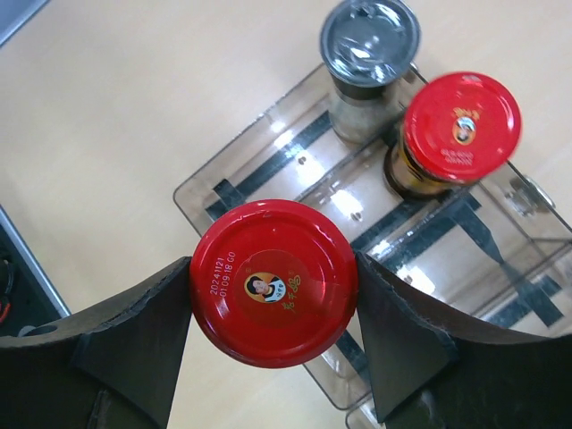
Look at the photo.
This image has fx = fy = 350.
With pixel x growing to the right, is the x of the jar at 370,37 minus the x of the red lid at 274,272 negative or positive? positive
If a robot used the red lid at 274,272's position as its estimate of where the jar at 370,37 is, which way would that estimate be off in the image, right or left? left
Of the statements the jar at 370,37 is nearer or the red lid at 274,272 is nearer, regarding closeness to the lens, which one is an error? the jar is nearer
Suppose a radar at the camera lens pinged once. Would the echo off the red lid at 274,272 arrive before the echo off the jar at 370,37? yes
